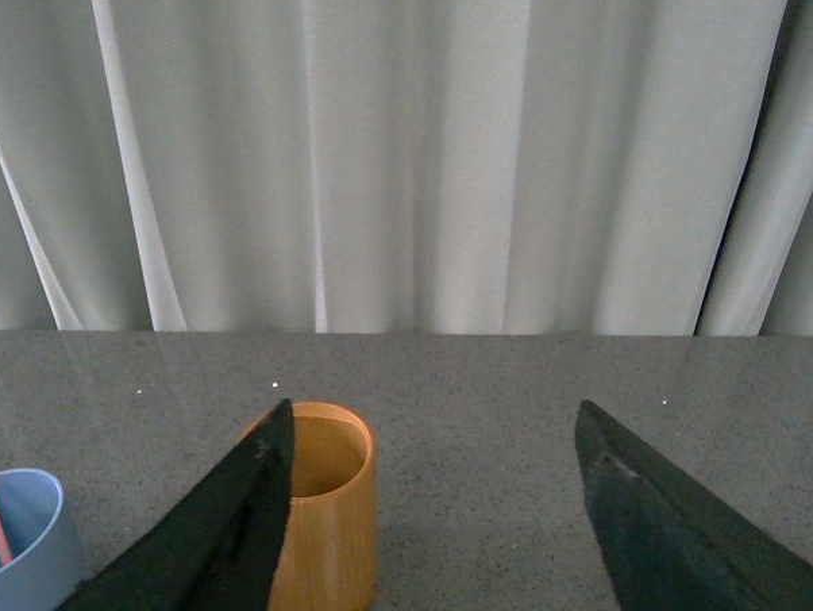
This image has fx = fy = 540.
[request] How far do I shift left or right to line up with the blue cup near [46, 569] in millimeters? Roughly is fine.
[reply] left 190 millimetres
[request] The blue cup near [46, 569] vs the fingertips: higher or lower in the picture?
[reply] lower
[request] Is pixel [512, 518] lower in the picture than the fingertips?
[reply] yes
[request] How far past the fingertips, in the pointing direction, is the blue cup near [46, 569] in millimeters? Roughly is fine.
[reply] about 98 millimetres
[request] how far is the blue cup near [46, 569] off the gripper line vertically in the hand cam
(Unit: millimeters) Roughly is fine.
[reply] down 205 millimetres
